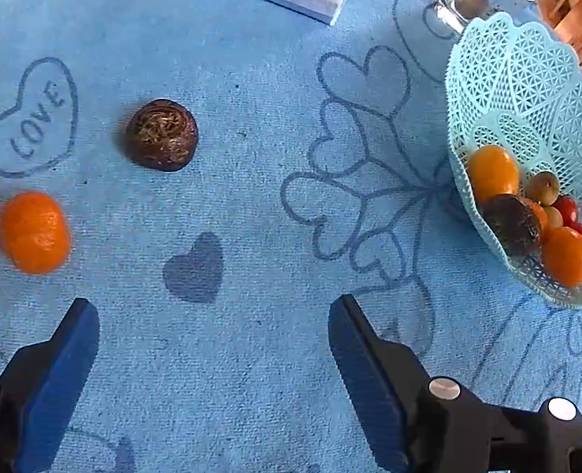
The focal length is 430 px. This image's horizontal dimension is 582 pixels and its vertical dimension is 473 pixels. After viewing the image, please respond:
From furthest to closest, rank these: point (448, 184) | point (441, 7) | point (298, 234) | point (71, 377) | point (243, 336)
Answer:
point (441, 7) → point (448, 184) → point (298, 234) → point (243, 336) → point (71, 377)

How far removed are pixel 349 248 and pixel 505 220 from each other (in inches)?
3.75

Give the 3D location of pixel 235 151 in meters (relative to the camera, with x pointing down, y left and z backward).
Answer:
(-0.048, 0.031, -0.240)

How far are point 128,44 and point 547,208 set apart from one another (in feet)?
1.030

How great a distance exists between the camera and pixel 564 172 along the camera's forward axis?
12.52 inches

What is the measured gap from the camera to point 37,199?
170 millimetres

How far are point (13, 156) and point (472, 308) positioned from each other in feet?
0.946

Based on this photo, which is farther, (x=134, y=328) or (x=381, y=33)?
(x=381, y=33)

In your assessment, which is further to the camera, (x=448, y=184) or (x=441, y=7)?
(x=441, y=7)

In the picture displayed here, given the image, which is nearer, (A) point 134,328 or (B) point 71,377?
(B) point 71,377

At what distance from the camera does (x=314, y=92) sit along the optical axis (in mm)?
267

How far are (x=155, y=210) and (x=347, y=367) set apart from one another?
147 mm

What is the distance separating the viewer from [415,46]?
307 mm

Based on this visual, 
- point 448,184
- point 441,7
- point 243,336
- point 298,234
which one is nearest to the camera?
point 243,336

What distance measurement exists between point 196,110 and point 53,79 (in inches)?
3.57

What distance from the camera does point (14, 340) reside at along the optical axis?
17.5 cm

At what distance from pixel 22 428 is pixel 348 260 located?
197mm

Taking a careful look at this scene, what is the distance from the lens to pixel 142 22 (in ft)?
0.803

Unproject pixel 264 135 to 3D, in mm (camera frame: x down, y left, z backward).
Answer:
(-59, 15, -249)

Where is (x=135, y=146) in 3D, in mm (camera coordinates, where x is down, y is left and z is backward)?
(-46, 80, -210)

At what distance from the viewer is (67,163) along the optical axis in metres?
0.209

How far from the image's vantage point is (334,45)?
0.282 meters

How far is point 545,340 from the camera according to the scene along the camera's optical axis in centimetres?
27.1
